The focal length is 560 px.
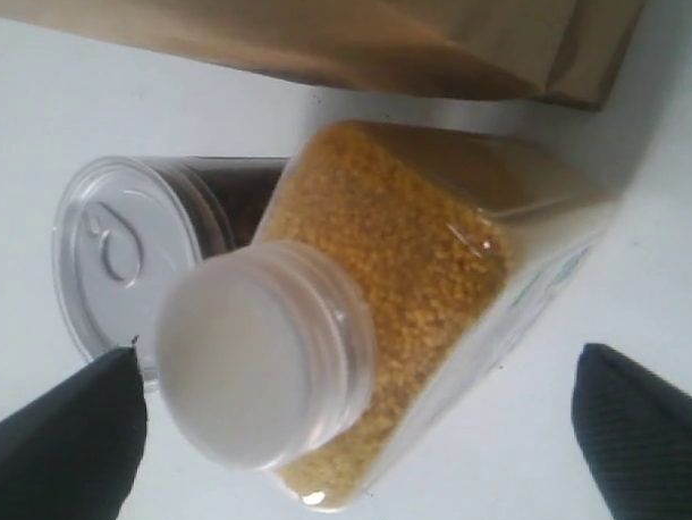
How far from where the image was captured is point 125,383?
111 millimetres

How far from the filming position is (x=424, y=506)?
0.880ft

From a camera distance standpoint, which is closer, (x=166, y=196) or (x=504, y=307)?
(x=504, y=307)

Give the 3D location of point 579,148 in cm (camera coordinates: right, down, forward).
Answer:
(8.8, -4.2, 21.0)

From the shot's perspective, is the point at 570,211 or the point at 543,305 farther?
the point at 543,305

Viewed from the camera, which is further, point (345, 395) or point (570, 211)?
point (570, 211)

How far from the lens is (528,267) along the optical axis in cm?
10.9

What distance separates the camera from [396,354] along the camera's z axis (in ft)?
0.355

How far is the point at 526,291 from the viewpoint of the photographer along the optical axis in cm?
13.3

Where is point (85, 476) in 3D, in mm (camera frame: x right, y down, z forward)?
(-45, 37, 99)

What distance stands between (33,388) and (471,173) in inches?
18.35

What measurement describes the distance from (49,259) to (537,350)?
0.372m

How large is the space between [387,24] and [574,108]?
15.1 centimetres

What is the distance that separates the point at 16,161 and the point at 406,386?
0.449 meters

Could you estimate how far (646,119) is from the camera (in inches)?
7.74

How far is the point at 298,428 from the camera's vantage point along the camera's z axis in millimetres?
94

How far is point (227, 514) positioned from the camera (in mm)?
349

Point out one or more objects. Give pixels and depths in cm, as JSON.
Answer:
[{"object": "yellow white-capped bottle", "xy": [387, 274], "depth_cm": 10.8}]
